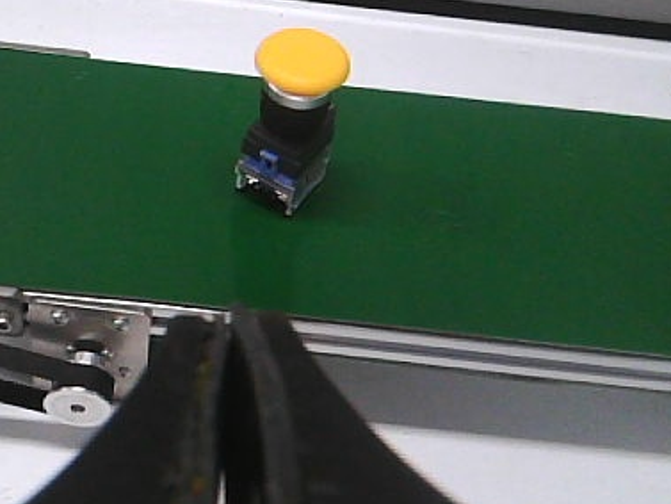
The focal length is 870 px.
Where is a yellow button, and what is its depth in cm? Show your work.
Location: (303, 63)
Endpoints: (255, 62), (349, 62)
Size in the image = 349 - 255 = 94 px
Actual size ≈ 3.6 cm
Depth = focal length × actual size / size in the image = 870 × 3.6 / 94 = 33.3 cm
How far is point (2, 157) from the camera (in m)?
0.393
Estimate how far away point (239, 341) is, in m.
0.110
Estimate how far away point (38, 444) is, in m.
0.372
